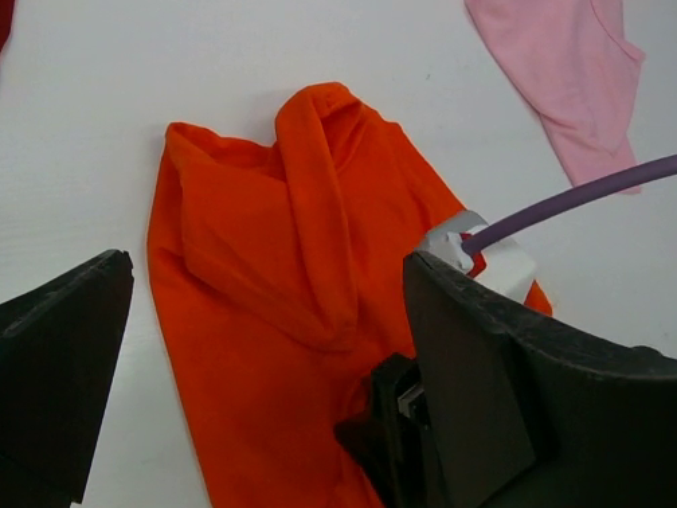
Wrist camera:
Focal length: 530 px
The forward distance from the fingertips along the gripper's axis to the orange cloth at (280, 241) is 12.8 centimetres.
